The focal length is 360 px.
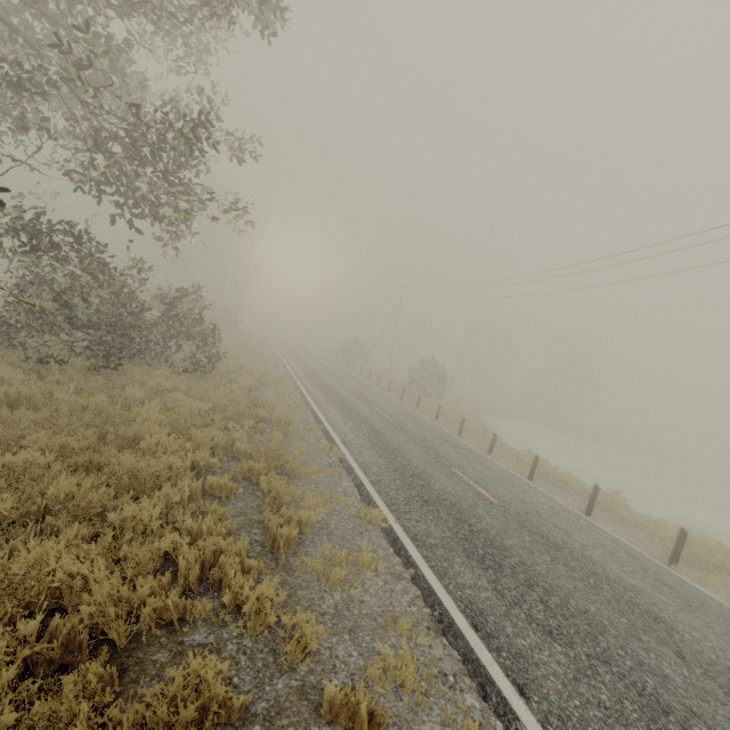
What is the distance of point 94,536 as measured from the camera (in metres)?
5.01

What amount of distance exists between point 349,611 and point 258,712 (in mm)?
1673

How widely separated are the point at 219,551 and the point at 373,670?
2.35 meters

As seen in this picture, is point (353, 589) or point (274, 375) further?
point (274, 375)

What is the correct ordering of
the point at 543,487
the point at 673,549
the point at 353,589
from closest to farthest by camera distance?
1. the point at 353,589
2. the point at 673,549
3. the point at 543,487

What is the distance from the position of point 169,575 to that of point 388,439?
930cm

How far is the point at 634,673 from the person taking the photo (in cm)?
471

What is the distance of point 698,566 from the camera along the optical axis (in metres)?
10.0

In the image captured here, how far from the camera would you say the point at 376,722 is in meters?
3.31

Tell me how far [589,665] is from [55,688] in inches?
229

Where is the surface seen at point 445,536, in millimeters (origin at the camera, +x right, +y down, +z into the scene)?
(1559, 3327, 7074)

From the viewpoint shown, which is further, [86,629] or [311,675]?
[311,675]

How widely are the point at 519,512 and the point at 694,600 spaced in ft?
11.5

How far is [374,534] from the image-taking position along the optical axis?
22.3 feet

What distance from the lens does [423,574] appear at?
5770mm

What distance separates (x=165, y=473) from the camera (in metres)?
6.34

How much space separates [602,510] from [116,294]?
1793 cm

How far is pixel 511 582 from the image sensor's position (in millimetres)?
6086

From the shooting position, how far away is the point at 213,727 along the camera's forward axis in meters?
2.91

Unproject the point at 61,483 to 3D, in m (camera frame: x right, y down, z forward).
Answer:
(-4.22, 1.64, 5.06)

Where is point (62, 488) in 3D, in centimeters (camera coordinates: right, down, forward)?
(-426, 174, 513)

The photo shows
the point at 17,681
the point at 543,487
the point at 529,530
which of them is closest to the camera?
the point at 17,681

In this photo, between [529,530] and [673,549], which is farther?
[673,549]
